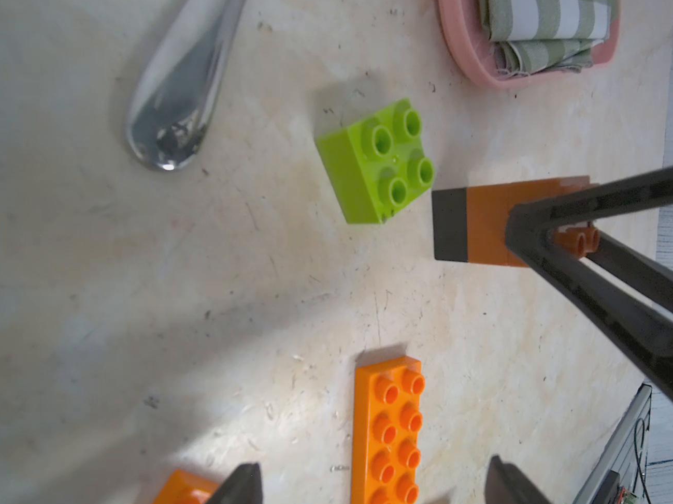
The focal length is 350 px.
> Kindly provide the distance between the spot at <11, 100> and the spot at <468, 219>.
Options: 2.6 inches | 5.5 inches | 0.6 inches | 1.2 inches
5.5 inches
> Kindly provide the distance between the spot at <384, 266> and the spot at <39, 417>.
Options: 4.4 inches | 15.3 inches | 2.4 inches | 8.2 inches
4.4 inches
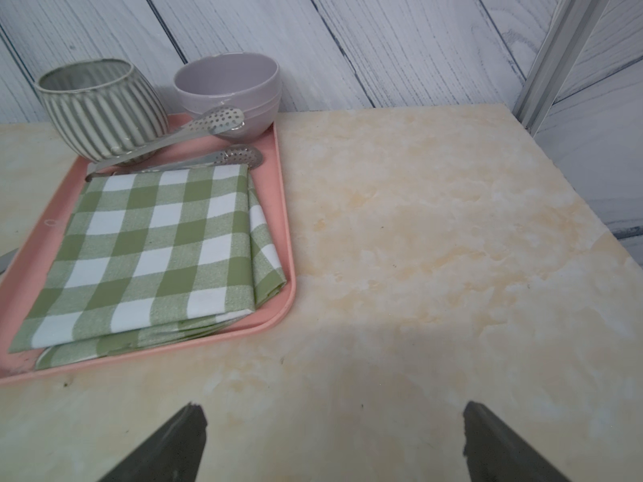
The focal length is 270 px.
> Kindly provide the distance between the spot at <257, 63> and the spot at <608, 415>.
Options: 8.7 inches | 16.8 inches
16.8 inches
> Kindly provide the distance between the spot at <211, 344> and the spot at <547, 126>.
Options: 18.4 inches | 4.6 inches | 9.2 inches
18.4 inches
